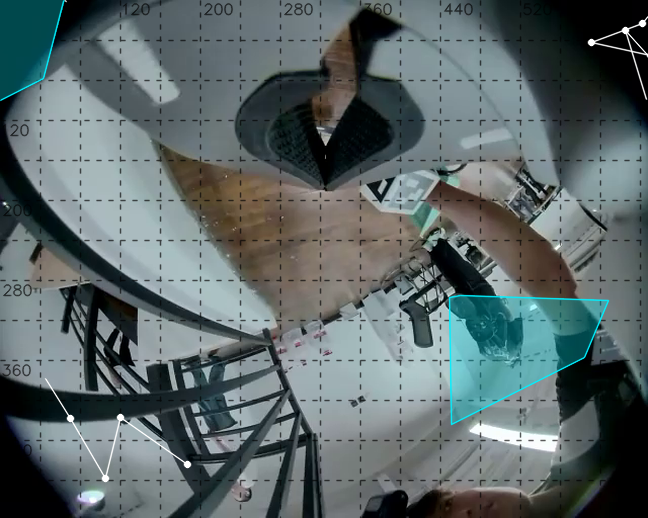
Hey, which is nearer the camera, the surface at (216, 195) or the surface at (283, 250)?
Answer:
The surface at (216, 195).
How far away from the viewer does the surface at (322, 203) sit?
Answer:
463 millimetres.
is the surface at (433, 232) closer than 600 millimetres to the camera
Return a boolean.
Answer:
False
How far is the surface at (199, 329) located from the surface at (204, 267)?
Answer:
159 millimetres.
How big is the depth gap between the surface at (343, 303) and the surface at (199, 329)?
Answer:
1511 millimetres.
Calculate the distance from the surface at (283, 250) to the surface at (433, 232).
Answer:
1331 millimetres.
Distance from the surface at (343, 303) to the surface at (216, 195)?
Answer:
1738 millimetres.
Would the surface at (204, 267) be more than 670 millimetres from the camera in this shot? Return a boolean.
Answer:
False
